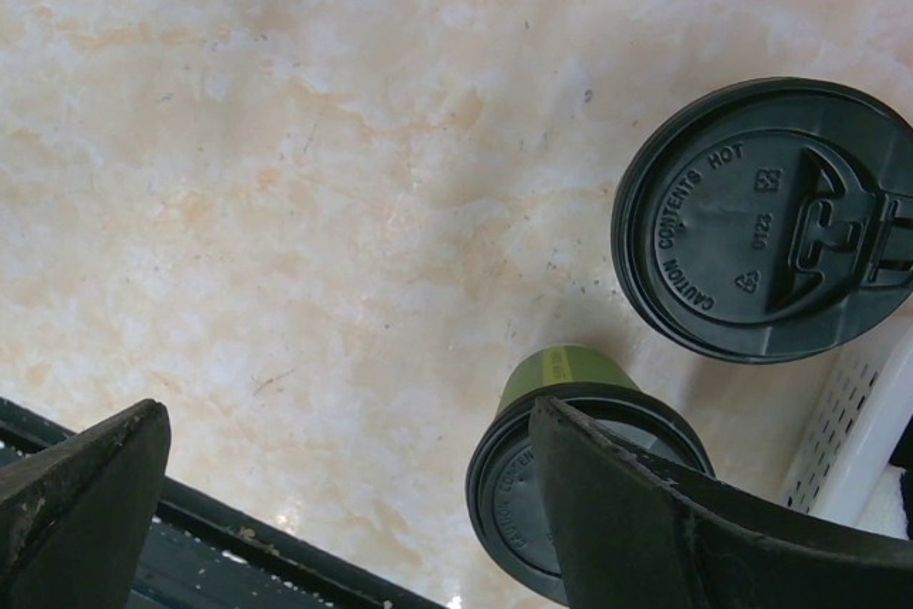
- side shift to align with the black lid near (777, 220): right 13 cm
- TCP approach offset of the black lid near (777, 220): 6 cm
